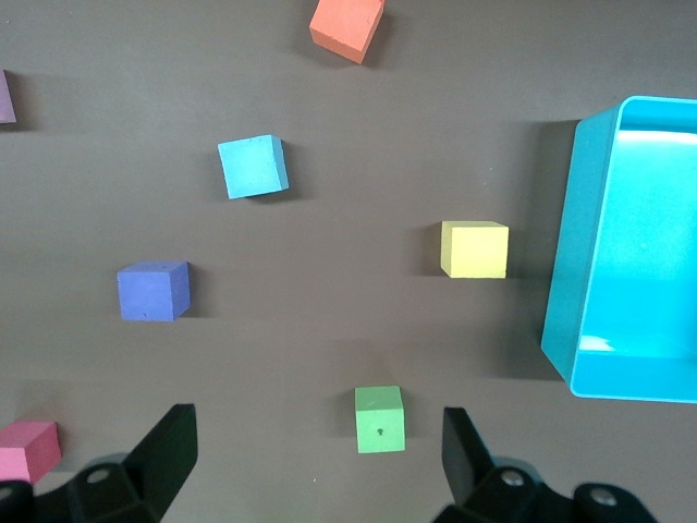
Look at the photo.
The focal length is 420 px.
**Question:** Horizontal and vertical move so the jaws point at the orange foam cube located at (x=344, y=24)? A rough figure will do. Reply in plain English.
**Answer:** The offset is 1 cm to the right and 28 cm up.

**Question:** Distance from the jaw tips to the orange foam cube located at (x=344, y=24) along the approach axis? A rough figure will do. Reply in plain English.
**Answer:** 31 cm or so.

